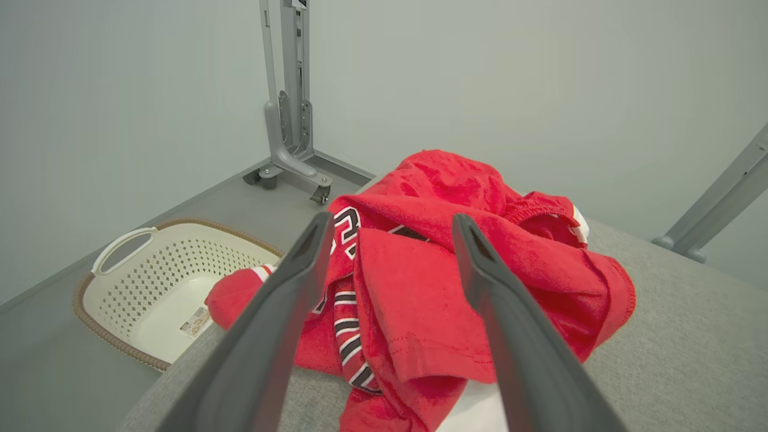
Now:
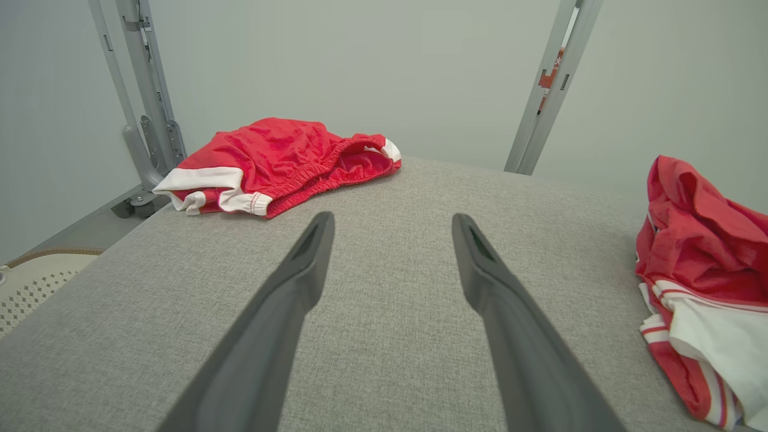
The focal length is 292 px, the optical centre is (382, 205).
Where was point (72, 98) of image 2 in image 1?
[228, 71]
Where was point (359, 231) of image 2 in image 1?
hidden
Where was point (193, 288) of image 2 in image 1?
hidden
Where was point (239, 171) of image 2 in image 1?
hidden
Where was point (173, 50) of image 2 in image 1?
[323, 31]
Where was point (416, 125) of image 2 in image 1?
[571, 157]
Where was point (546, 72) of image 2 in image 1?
out of view
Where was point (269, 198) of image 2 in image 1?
hidden
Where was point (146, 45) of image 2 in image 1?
[298, 21]
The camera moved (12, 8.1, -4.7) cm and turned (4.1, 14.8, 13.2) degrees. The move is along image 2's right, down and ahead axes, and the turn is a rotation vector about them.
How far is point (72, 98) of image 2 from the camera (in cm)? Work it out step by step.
Match in image 1: (228, 71)
Lens distortion: too large to triangulate
Depth by eye ≈ 61.4 cm
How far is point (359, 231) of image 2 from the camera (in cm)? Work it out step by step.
Match in image 1: hidden, so can't triangulate
Depth by eye ≈ 29.3 cm
